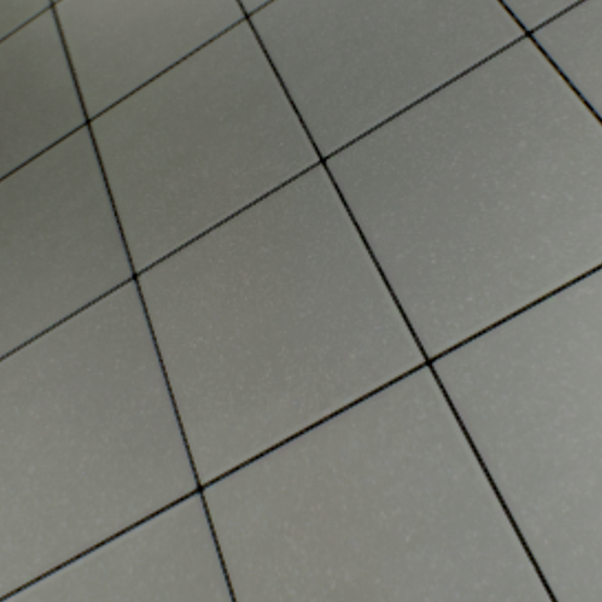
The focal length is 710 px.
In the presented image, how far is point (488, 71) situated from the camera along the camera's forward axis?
1.41 meters

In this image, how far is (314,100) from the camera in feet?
5.12

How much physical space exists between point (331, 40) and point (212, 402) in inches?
33.7

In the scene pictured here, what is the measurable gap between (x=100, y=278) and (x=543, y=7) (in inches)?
45.1

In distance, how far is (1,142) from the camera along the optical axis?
6.37 feet

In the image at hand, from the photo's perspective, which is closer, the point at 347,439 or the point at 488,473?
the point at 488,473

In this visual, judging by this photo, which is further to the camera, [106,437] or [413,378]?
[106,437]

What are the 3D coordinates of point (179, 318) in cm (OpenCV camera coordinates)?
(-26, 3, 153)

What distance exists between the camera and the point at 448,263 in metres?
1.33

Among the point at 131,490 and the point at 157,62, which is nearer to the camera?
the point at 131,490

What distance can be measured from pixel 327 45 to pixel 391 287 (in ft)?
2.06

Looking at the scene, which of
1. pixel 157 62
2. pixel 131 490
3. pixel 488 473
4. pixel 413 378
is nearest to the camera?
pixel 488 473

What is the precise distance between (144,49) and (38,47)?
40cm

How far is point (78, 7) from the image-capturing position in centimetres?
199

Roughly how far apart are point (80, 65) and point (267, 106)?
0.65m

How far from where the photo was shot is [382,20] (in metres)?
1.55

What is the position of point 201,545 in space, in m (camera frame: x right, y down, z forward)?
(-0.18, 0.44, 1.37)

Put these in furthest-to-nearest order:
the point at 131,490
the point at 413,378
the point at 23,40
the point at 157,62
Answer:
1. the point at 23,40
2. the point at 157,62
3. the point at 131,490
4. the point at 413,378

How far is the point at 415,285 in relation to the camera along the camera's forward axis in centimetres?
134

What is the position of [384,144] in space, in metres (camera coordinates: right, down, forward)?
(0.18, -0.34, 1.46)

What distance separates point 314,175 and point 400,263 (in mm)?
292

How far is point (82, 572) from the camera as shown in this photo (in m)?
1.45

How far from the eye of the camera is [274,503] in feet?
4.38
